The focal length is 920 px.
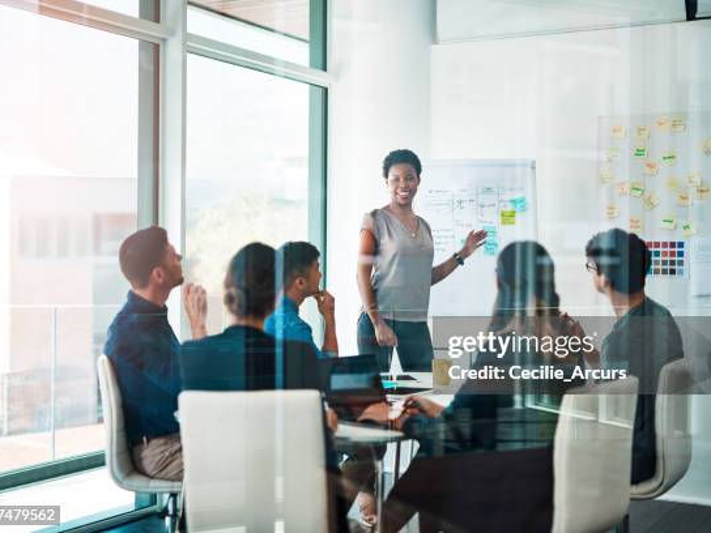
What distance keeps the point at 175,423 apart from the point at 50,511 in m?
0.75

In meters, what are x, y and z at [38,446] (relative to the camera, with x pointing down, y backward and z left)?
(0.66, -3.37, 1.16)

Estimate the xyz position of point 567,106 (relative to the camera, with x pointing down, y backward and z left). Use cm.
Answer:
(-53, -301, -70)

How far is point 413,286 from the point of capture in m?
3.12

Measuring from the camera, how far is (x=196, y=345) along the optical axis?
10.3 ft

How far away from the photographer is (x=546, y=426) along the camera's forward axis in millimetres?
2838

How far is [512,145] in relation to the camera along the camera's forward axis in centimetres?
319

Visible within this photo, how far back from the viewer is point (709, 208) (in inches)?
112

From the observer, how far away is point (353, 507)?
294 cm

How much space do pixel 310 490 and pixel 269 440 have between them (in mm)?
208

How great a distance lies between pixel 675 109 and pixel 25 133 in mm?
2213

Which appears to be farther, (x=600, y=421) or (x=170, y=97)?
(x=170, y=97)

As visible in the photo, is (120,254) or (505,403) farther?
(120,254)

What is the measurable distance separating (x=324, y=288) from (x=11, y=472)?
1329 mm

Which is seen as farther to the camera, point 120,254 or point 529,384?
point 120,254

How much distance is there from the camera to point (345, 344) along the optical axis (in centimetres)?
305

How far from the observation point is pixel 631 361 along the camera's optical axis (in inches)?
112

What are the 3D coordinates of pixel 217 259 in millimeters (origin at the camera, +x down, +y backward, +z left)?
(-25, -3210, 481)

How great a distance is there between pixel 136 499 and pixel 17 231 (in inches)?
42.3

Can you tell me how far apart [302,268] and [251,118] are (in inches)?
21.7

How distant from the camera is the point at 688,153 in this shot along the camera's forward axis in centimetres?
287
